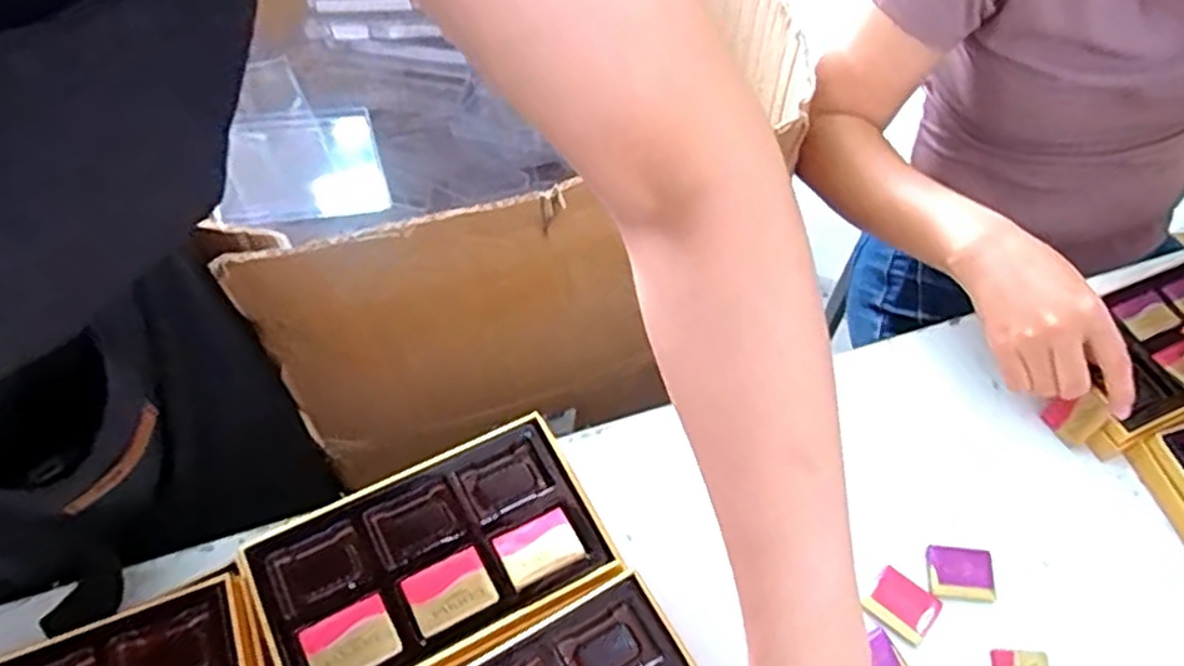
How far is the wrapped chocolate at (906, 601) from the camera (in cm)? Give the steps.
Edges: (874, 587), (932, 626)
Real span ≈ 4.1 cm
Span in the image = √((932 - 874)² + (626 - 587)²) = 70 px
Focal length ≈ 770 px
Depth = focal length × real span / span in the image = 770 × 4.1 / 70 = 45.1 cm
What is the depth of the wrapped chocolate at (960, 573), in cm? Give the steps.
Edges: (927, 573), (993, 573)
Real span ≈ 4.0 cm
Span in the image = 993 - 927 = 66 px
Depth = focal length × real span / span in the image = 770 × 4.0 / 66 = 46.7 cm
